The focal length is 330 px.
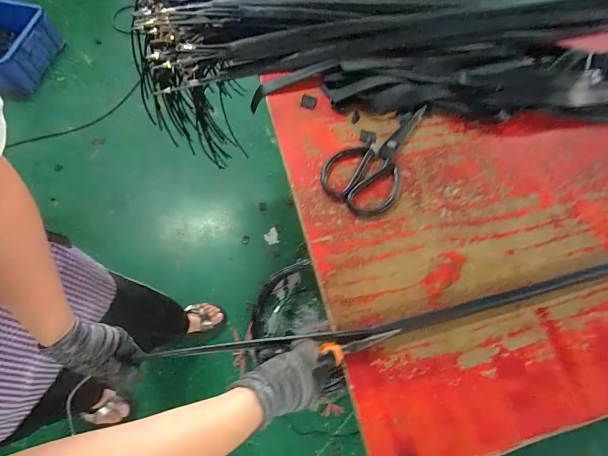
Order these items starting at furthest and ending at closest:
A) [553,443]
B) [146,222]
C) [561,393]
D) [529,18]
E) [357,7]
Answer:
[146,222] → [553,443] → [529,18] → [357,7] → [561,393]

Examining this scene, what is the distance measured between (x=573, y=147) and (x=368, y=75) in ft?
1.18

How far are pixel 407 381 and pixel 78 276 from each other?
0.56m

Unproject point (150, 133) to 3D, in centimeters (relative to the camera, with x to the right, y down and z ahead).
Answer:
(-65.0, -40.0, 139.4)

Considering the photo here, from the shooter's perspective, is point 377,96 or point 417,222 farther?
point 377,96

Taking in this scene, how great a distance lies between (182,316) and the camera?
1039 millimetres

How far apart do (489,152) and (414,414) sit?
16.01 inches

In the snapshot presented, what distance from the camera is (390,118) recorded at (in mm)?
534

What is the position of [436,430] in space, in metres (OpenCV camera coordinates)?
(0.149, 0.228, 0.372)

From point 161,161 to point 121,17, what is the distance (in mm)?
881

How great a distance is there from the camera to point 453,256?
0.45 m

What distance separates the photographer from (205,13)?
0.54m

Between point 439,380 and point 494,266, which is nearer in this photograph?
point 439,380

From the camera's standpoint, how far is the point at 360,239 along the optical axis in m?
0.45

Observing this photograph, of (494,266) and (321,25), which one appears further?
(321,25)

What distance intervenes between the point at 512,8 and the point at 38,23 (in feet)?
5.90

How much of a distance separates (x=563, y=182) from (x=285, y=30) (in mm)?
511

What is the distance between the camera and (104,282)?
0.64 meters

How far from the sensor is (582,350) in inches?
16.27

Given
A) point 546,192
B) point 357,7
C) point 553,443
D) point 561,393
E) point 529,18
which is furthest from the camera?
point 553,443

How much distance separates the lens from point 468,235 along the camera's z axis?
1.525ft

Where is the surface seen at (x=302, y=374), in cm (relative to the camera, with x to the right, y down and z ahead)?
(-0.2, 14.8, 33.4)

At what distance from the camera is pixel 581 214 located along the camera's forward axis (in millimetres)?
493
